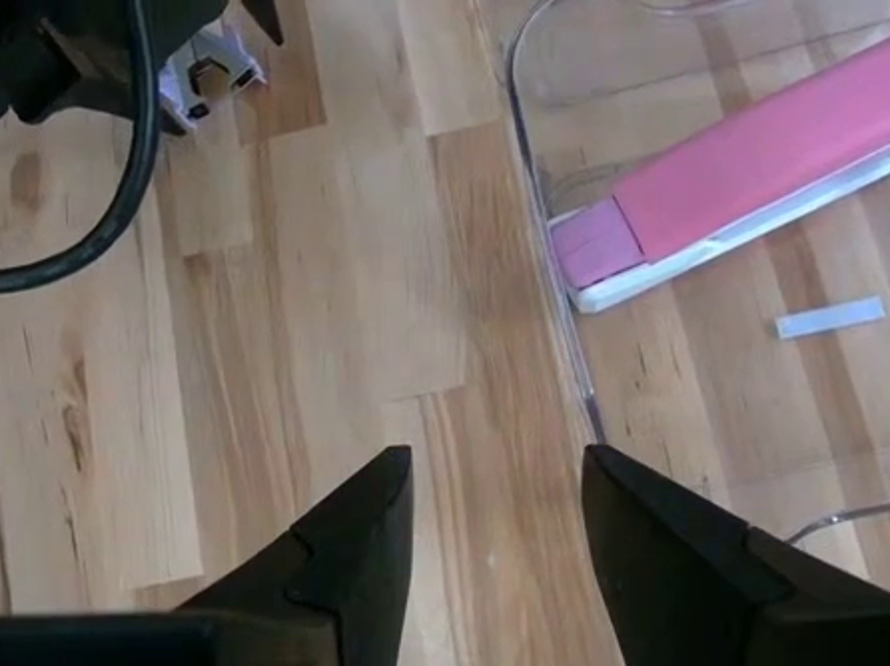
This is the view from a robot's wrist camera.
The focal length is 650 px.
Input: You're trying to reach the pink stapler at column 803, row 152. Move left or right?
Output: To bring the tool in line with the pink stapler at column 803, row 152, nudge it right.
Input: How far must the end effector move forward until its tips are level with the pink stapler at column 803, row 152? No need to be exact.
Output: Projected onto the approach axis, the distance from the fingertips to the pink stapler at column 803, row 152 comes to 13 centimeters.
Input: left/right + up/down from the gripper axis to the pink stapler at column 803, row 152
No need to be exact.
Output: To center the pink stapler at column 803, row 152 on the tool axis, the gripper moves 11 centimeters to the right and 5 centimeters up.
